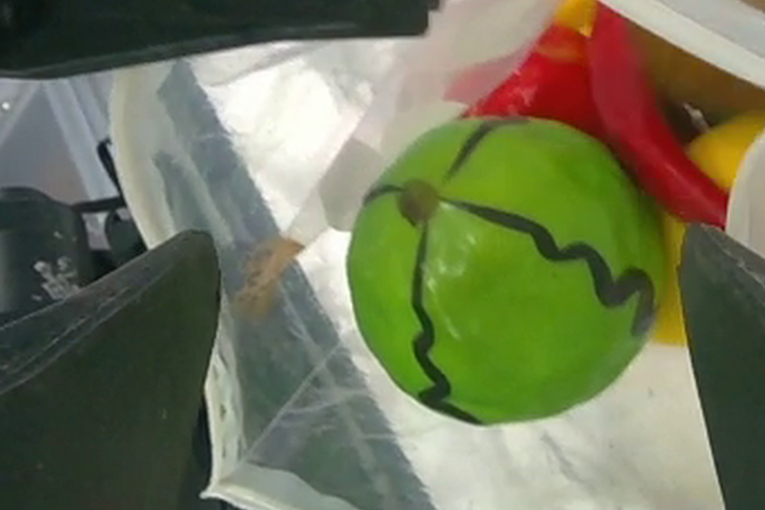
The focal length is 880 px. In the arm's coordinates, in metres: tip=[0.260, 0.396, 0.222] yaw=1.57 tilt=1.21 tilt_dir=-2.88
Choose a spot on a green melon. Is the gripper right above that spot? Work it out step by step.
Green melon: at (505, 252)
Spot straight below the gripper: (605, 271)
Offset right in the image ≈ -0.016 m
Offset up in the image ≈ 0.004 m
Image right, in the arm's axes = (cos(yaw), sin(yaw)) = (cos(1.57), sin(1.57)) = (0.001, 1.000)
Image up, in the arm's axes = (-sin(yaw), cos(yaw)) = (-1.000, 0.001)
Move = offset right · image right + offset up · image up = -0.016 · (0.001, 1.000) + 0.004 · (-1.000, 0.001) = (-0.004, -0.016) m
Goal = tip + move = (0.260, 0.396) + (-0.004, -0.016) = (0.256, 0.380) m
Distance to move = √((-0.004)² + (-0.016)²) = 0.016 m
Lined up (within 0.02 m)? 0.016 < 0.02, so yes
